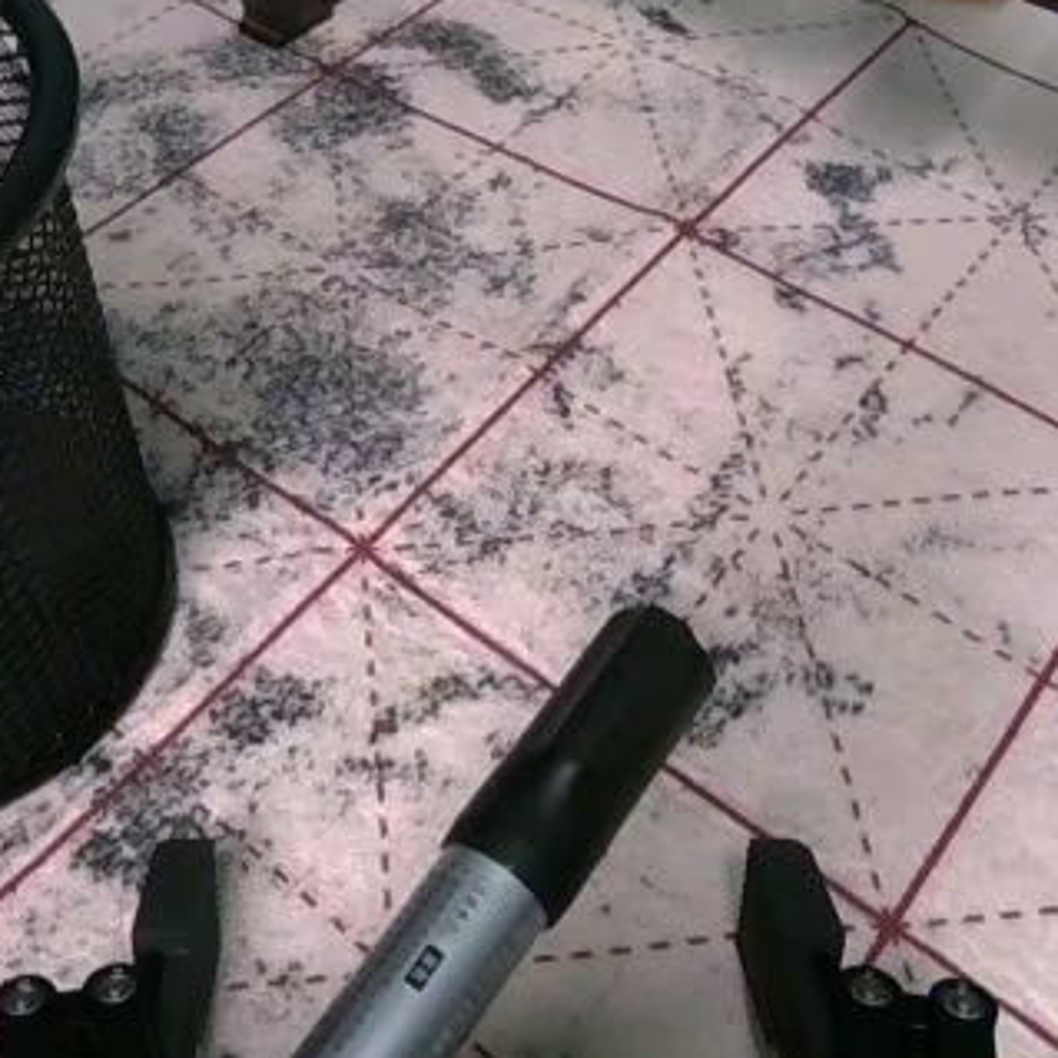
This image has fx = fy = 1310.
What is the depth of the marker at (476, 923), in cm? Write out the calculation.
True size ≈ 1.6 cm
Edges: (421, 882), (522, 958)
Size in pixels = √((522 − 421)² + (958 − 882)²) = 126 px
Depth = focal length × true size / size in pixels = 1310 × 1.6 / 126 = 16.6 cm
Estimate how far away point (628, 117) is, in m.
0.294
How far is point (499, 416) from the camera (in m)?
0.241
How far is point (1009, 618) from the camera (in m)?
0.212
